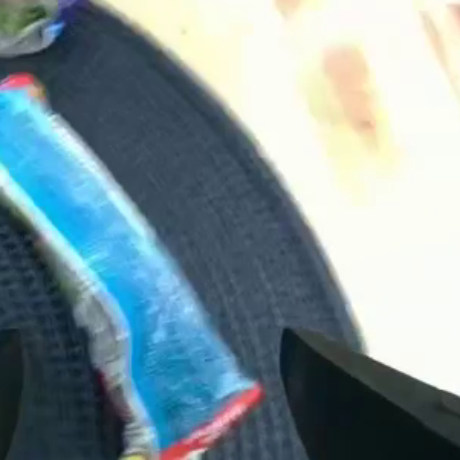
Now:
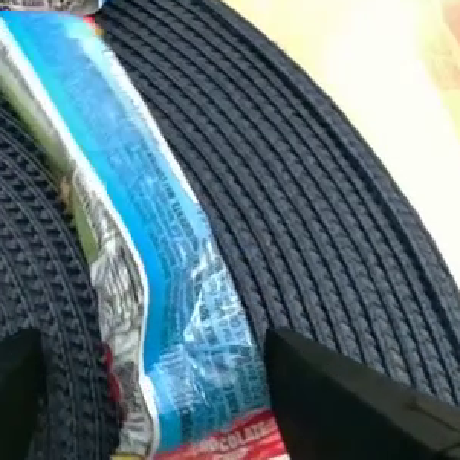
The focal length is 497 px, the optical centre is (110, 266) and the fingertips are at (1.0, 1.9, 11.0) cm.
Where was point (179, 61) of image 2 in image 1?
[116, 97]
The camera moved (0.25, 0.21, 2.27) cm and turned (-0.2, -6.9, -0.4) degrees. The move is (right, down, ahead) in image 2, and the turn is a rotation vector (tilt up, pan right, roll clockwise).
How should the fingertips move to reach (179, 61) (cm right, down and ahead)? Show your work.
In image 1: (116, 97)
Lens distortion: small
With the camera's turn undone = (116, 97) rotated by (0.2, 6.9, 0.4) degrees = (177, 94)
Shift in y = 94 - 61 = 33 px
Pixels from centre = 94 - 266 = -172 px
Depth = (focal length * move down - pixels from centre * move ahead) / shift = (497 * 0.21 - (-172) * 2.27) / 33 = (104.37 - (-390.44)) / 33 = 494.81 / 33 = 15.0 cm
Right of the camera = (x - centre x) * depth / focal length = (179 - 110) * 15.0 / 497 = 2.1 cm
Down from the camera = (y - centre y) * depth / focal length = (61 - 266) * 15.0 / 497 = -6.2 cm
Offset = (right, down, depth) - fingertips = (2.1, -6.2, 15.0) - (1.0, 1.9, 11.0) = (1.1, -8.1, 4.0) cm
Would closing now pinch that exact spot? no
